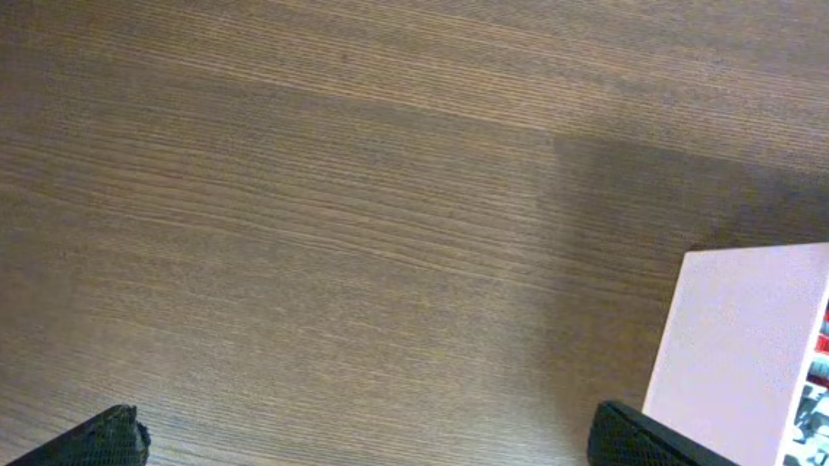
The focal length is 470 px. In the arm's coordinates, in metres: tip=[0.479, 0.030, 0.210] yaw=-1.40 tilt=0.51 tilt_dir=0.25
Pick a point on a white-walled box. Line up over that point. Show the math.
White-walled box: pixel (744, 321)
Going straight down, the gripper lands at: (382, 330)
Offset right in the picture ≈ 0.182 m
Offset up in the picture ≈ 0.014 m
Picture right, in the arm's axes = (cos(yaw), sin(yaw)) = (cos(-1.40), sin(-1.40)) = (0.170, -0.985)
Picture up, in the arm's axes = (-sin(yaw), cos(yaw)) = (0.985, 0.170)
Move = offset right × picture right + offset up × picture up = 0.182 × (0.170, -0.985) + 0.014 × (0.985, 0.170) = (0.045, -0.177) m
Goal = tip + move = (0.479, 0.030) + (0.045, -0.177) = (0.524, -0.147) m
Length of the move = √(0.045² + (-0.177)²) = 0.183 m
Lined up already (within 0.02 m)? 0.183 ≥ 0.02, so no
